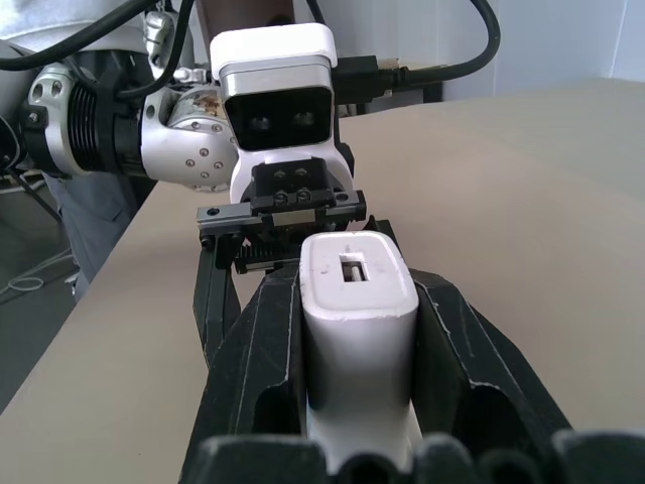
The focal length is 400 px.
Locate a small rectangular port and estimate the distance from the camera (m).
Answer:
(353, 268), 0.086 m

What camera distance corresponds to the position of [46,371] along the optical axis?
211mm

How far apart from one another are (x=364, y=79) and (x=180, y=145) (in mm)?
123

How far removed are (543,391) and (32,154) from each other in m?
0.280

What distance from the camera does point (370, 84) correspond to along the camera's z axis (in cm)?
16.8

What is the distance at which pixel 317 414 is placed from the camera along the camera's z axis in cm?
8.2

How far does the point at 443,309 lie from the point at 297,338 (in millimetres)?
26

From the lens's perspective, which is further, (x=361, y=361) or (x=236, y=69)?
(x=236, y=69)

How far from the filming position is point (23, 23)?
0.730ft

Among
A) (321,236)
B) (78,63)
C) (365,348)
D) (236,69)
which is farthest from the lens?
(78,63)

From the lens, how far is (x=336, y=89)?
16.7 cm

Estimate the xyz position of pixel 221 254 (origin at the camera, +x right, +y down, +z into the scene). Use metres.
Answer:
(-0.042, 0.006, 0.173)

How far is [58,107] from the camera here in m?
0.225

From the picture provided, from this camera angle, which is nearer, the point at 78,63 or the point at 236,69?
the point at 236,69

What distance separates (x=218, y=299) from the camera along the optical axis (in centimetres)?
15.5

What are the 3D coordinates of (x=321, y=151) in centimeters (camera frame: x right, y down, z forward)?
(0.2, -3.9, 17.6)

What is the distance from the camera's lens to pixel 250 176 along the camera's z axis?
0.585ft
